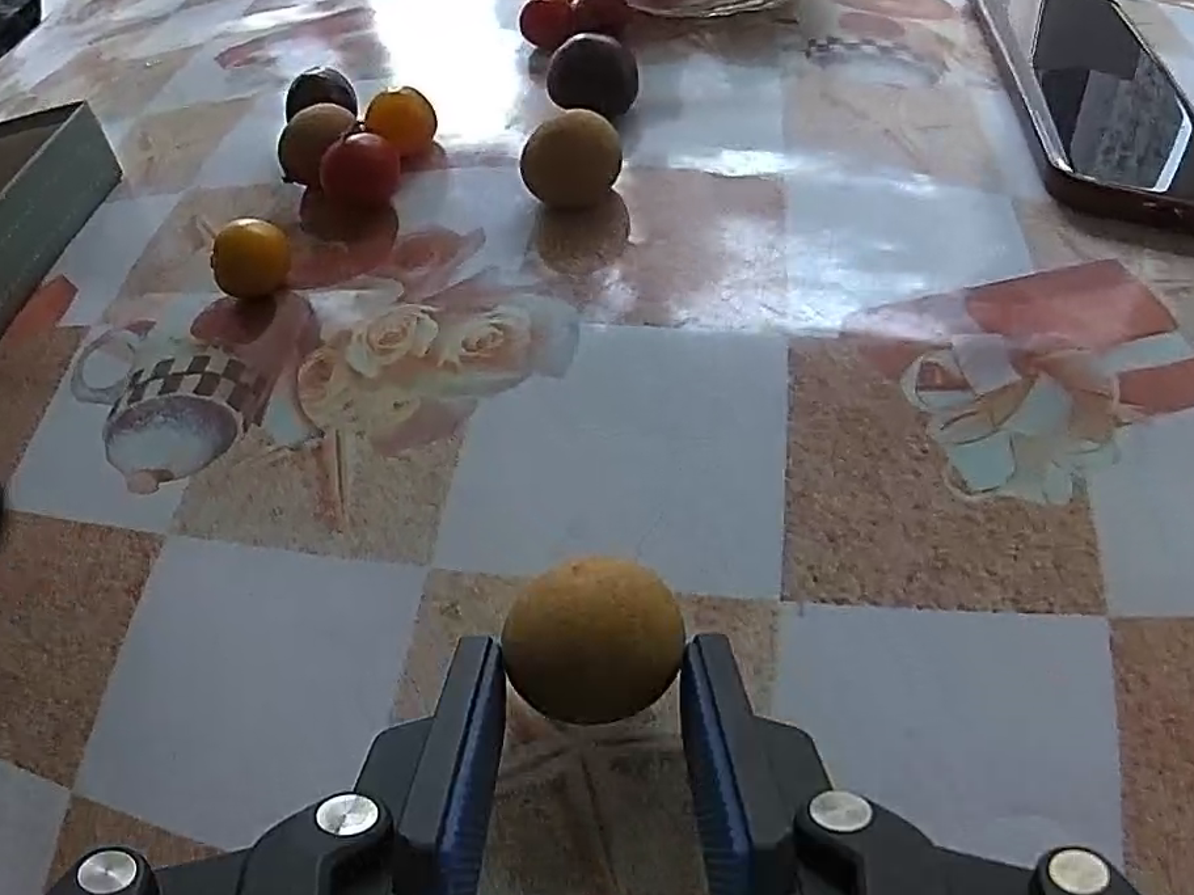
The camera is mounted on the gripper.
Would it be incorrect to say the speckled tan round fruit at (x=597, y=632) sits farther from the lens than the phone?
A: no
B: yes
B

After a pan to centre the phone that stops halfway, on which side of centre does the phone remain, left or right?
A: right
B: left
A

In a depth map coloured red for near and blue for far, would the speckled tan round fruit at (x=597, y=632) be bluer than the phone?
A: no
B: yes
A

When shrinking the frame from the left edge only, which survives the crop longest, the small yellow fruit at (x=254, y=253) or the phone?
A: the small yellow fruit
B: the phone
B

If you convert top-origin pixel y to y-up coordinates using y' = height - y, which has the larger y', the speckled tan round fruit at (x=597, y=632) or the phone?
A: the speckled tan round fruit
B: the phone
B

